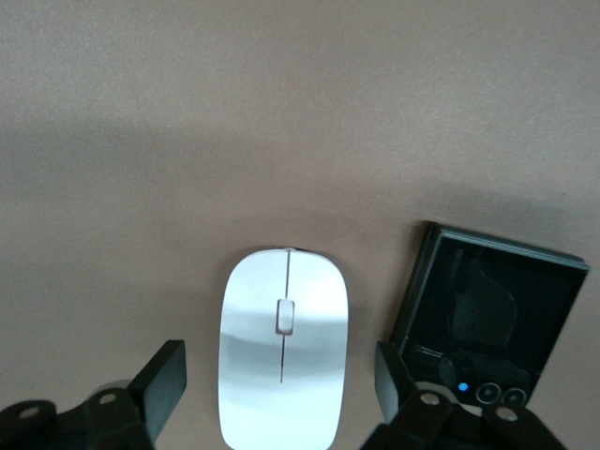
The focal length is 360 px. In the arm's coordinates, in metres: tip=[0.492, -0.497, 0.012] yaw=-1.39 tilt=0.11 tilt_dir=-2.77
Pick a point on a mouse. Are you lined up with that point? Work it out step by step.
Mouse: pixel (283, 347)
Going straight down, the gripper lands at: (280, 366)
Offset right in the image ≈ 0.003 m
Offset up in the image ≈ 0.014 m
Image right, in the arm's axes = (cos(yaw), sin(yaw)) = (cos(-1.39), sin(-1.39)) = (0.180, -0.984)
Image up, in the arm's axes = (-sin(yaw), cos(yaw)) = (0.984, 0.180)
Move = offset right × image right + offset up × image up = 0.003 × (0.180, -0.984) + 0.014 × (0.984, 0.180) = (0.014, 0.000) m
Target = tip + move = (0.492, -0.497) + (0.014, 0.000) = (0.506, -0.497) m
Length of the move = √(0.014² + 0.000²) = 0.014 m
Lined up (within 0.02 m)? 0.014 < 0.02, so yes
